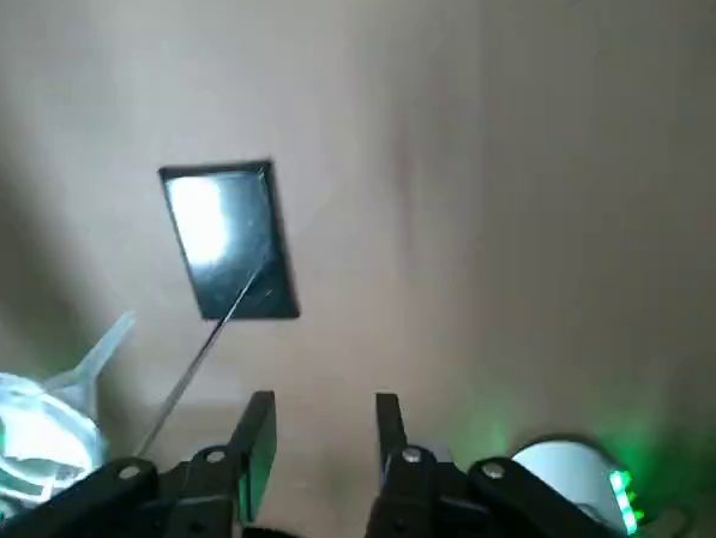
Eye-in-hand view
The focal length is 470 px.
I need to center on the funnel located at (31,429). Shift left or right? Going by the photo, left.
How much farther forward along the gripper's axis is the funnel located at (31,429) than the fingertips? That'd be 8 centimetres.
